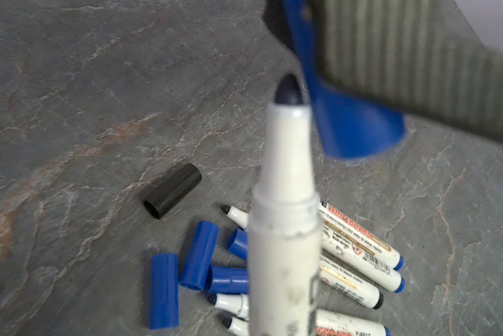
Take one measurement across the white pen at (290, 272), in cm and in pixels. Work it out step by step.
Physical size ~ 1.2 cm
Edges: (248, 271), (318, 273)
Apparent size = sqrt((318 - 248)**2 + (273 - 271)**2) = 70 px
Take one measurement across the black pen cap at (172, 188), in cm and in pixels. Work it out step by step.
Physical size ~ 3.5 cm
Edges: (147, 211), (196, 168)
Apparent size = sqrt((196 - 147)**2 + (211 - 168)**2) = 65 px
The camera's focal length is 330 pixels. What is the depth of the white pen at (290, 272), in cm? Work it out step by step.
Distance = focal length * physical size / apparent size = 330 * 1.2 / 70 = 5.7 cm
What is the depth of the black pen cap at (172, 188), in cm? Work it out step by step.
Distance = focal length * physical size / apparent size = 330 * 3.5 / 65 = 17.8 cm
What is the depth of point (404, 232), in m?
0.277
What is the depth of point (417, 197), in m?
0.301
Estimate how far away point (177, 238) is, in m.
0.191
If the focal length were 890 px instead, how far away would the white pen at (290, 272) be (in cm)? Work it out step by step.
Distance = focal length * physical size / apparent size = 890 * 1.2 / 70 = 15.3 cm
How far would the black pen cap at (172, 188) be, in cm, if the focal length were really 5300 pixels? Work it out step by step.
Distance = focal length * physical size / apparent size = 5300 * 3.5 / 65 = 285.4 cm
